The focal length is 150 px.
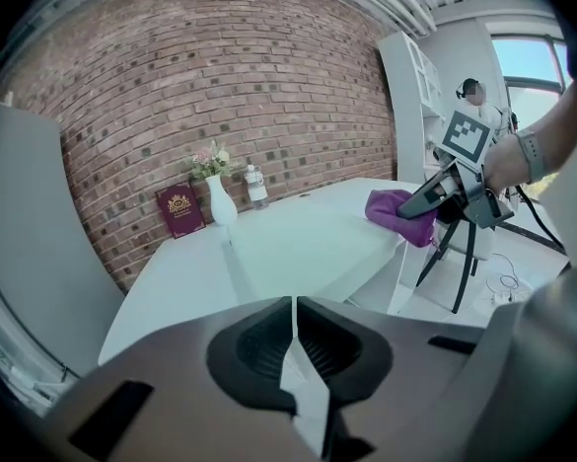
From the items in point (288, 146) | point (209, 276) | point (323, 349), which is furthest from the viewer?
point (288, 146)

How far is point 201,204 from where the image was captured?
24.81 inches

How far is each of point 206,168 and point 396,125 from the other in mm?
1423

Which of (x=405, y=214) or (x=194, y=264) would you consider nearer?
(x=405, y=214)

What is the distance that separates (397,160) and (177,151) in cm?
155.5

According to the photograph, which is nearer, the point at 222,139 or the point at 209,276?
the point at 209,276

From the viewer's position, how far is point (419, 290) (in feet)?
2.652

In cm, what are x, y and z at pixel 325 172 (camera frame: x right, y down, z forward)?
(23.2, -36.4, 86.2)

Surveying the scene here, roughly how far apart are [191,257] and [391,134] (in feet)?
5.395

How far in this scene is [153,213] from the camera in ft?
1.773

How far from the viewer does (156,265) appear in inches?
15.75

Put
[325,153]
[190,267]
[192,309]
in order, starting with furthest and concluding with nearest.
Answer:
[325,153]
[190,267]
[192,309]

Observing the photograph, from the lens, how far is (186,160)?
53.8 centimetres

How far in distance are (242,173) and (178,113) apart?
1.334ft

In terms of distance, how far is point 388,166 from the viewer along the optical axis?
1.112 meters

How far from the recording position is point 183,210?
56.2 centimetres

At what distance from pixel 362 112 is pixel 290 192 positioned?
829 millimetres

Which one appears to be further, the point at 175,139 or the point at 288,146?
the point at 288,146

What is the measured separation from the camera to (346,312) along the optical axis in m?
0.077

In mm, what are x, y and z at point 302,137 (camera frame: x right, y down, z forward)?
(74, -509, 723)

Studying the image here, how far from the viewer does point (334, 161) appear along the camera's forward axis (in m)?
0.862

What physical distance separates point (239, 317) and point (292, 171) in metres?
0.791

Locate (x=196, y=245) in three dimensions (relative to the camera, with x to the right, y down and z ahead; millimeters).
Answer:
(-320, 52, 474)
